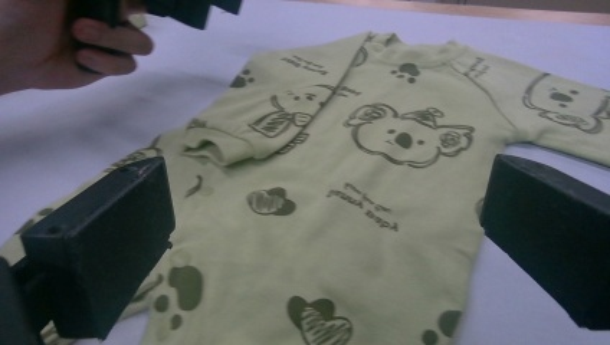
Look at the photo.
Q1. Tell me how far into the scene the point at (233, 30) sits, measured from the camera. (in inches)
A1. Roughly 17.2 in.

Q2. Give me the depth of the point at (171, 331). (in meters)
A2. Estimated at 0.155 m.

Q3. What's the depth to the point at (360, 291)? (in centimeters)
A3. It's 16.0 cm away.

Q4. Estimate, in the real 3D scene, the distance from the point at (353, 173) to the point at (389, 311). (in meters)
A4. Close to 0.097 m.

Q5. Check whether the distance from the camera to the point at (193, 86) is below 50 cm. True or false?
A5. true

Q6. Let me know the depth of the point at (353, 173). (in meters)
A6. Estimated at 0.220 m.

